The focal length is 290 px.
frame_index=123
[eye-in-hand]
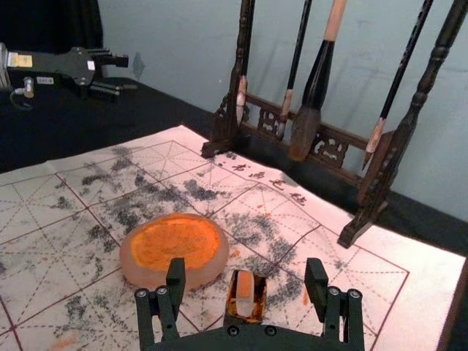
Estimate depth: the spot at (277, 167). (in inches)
Approximately 18.2 inches.
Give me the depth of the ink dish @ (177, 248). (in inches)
Approximately 11.0 inches.
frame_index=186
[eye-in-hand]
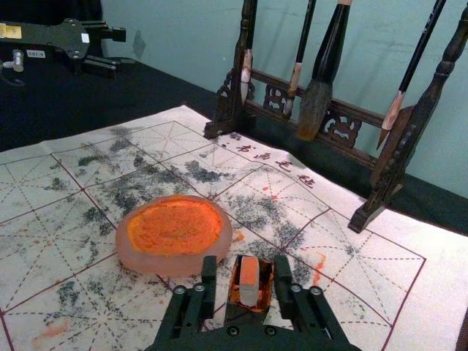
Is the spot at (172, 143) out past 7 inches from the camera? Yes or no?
Yes.
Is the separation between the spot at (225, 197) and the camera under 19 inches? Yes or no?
Yes.
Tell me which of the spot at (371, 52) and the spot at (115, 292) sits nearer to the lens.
The spot at (115, 292).
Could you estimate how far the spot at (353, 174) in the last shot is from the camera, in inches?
Approximately 15.3 inches.
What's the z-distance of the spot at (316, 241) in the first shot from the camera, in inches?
Approximately 12.4 inches.
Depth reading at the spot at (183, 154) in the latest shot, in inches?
Approximately 15.8 inches.
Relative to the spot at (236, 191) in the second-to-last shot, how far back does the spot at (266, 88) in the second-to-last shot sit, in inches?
Approximately 6.2 inches.
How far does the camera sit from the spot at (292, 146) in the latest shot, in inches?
Approximately 17.5 inches.
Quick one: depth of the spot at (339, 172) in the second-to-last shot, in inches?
Approximately 13.8 inches.
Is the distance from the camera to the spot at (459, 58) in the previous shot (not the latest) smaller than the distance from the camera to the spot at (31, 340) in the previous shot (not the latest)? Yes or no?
No.
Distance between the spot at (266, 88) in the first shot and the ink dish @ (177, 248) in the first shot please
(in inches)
Approximately 14.8 inches.
